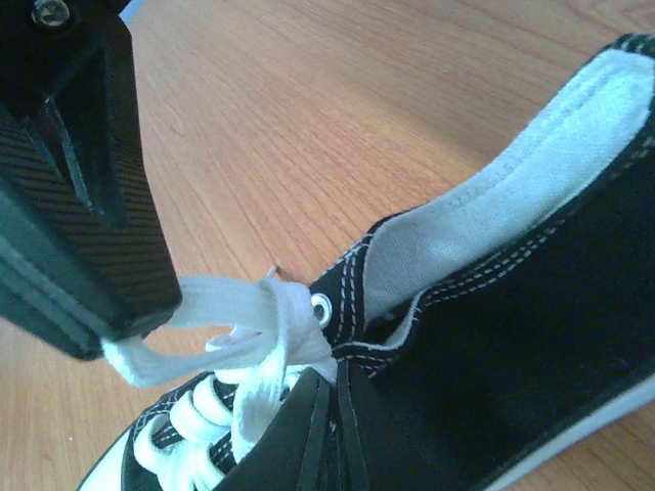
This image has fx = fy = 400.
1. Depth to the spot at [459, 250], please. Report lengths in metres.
0.106 m
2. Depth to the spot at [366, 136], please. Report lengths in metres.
0.201 m
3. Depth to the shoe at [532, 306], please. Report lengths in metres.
0.100 m
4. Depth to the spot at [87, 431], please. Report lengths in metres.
0.238 m
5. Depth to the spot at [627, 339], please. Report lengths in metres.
0.088 m
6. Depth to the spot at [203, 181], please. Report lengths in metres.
0.269 m
